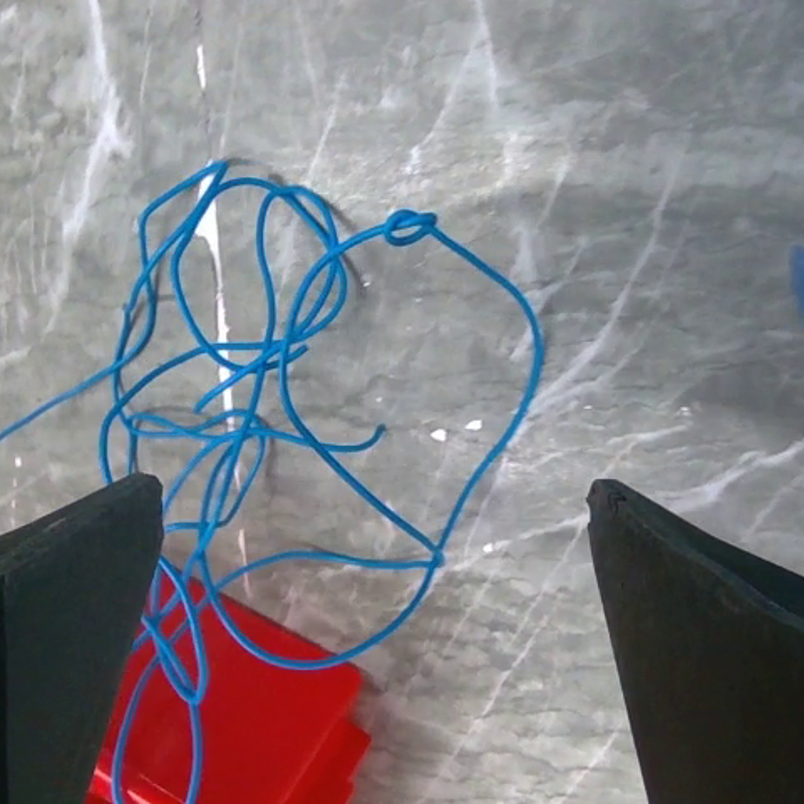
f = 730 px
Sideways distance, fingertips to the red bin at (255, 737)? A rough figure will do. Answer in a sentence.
I'd say 38 millimeters to the left.
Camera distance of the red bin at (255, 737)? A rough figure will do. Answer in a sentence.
It's roughly 217 millimeters from the lens.
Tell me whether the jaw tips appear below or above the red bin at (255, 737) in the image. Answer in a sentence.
The jaw tips appear above the red bin at (255, 737) in the image.
